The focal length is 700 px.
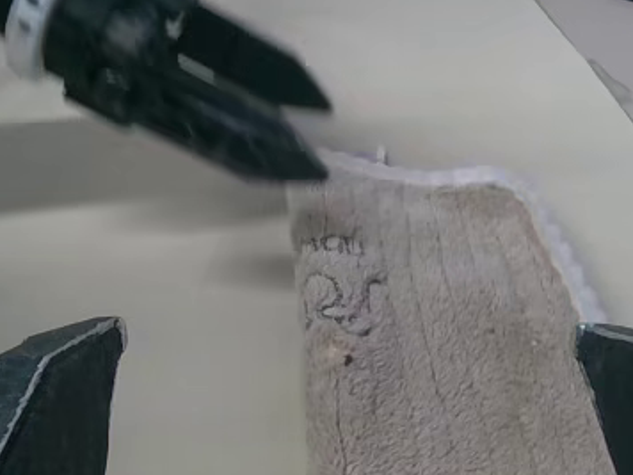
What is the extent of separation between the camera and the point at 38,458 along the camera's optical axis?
0.068 metres

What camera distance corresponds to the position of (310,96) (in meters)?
0.305

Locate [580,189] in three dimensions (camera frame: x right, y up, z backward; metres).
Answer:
(0.113, 0.020, -0.306)

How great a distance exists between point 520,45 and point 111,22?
0.774 feet

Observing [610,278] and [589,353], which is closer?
[589,353]

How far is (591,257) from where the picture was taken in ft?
0.909

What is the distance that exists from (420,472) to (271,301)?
0.261 feet

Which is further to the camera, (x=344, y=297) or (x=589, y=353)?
(x=344, y=297)

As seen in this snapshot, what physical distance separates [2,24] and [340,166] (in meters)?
0.142

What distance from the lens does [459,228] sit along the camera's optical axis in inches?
11.12

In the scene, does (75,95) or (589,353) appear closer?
(589,353)

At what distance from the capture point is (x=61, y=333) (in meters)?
0.087

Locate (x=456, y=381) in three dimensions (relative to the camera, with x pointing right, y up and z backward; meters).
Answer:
(0.046, -0.047, -0.231)

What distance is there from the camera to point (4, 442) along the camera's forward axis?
2.47 inches

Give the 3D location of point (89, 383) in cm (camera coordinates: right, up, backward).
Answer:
(-2.8, -1.8, -8.5)

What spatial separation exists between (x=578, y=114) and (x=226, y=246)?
188 mm

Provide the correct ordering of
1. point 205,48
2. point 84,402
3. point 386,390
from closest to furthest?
point 84,402, point 386,390, point 205,48

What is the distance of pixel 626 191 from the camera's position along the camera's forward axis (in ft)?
1.009

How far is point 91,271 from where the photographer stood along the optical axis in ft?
0.856

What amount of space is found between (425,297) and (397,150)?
0.085 m

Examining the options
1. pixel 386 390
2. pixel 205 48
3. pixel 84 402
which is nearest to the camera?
pixel 84 402

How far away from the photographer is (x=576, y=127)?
33.8 cm

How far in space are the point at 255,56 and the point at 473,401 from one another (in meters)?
0.163
